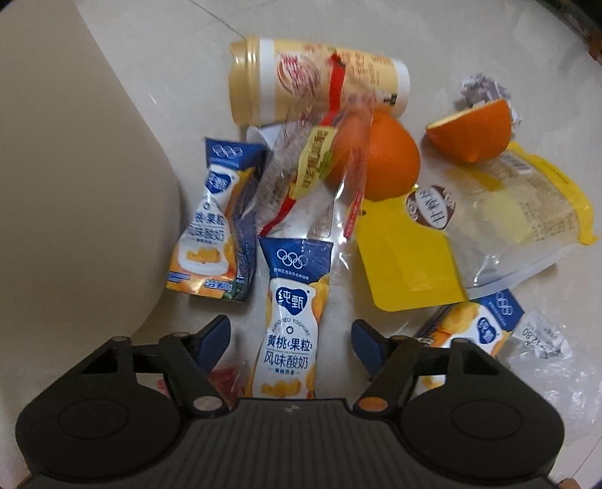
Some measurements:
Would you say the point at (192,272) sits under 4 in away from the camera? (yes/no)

no

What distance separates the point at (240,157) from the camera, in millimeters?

about 171 mm

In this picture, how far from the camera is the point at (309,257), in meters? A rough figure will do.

about 0.16 m

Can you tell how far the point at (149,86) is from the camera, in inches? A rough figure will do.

about 9 in

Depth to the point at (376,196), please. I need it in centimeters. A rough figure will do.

about 19 cm

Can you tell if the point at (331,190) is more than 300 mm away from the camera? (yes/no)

no

